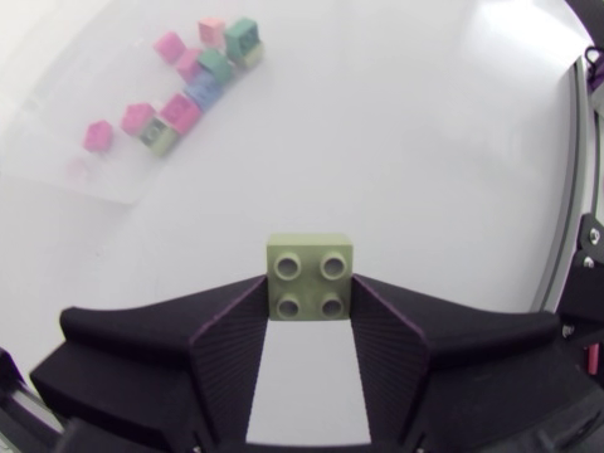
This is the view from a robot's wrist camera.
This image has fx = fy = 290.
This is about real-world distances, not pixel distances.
range the spot at pixel column 209, row 93 to the spot at pixel column 419, row 247:
24.8 cm
the spot at pixel column 378, row 67 distance to camera:
26.1 cm
the spot at pixel column 519, row 203 depth:
21.8 cm
